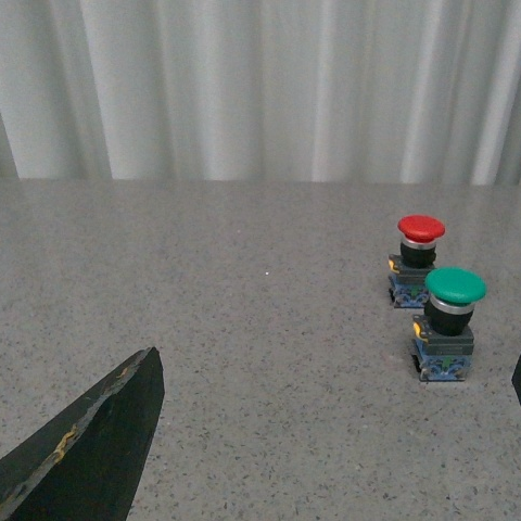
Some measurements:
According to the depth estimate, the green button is 10.8 inches from the camera.
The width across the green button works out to 1.4 inches.
